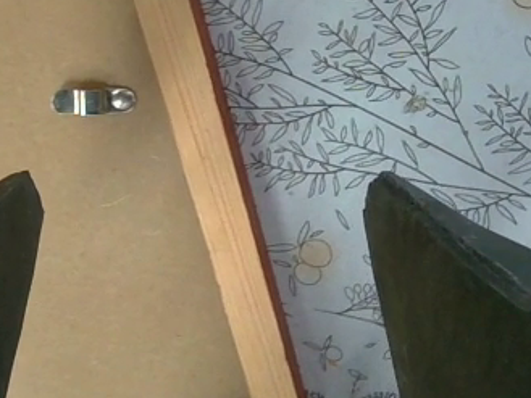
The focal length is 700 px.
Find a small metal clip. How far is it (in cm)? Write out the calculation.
Position in the image: (84, 102)
Endpoints: (54, 100), (136, 100)
Size in the image = 136 - 54 = 82 px
True size ~ 2.4 cm
Depth = focal length * true size / size in the image = 700 * 2.4 / 82 = 20.5 cm
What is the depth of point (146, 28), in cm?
19.0
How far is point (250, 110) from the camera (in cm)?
20.7
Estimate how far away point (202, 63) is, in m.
0.191
